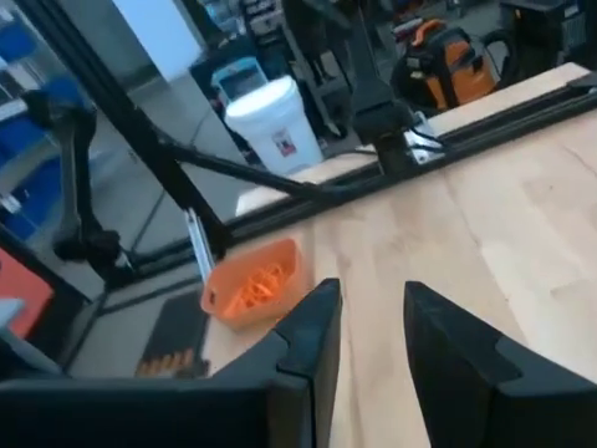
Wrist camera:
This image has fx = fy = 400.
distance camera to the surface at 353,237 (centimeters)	64
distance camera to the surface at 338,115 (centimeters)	276
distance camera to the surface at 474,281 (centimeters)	47
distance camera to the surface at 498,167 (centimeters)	61
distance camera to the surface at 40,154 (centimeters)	397
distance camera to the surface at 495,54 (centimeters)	207
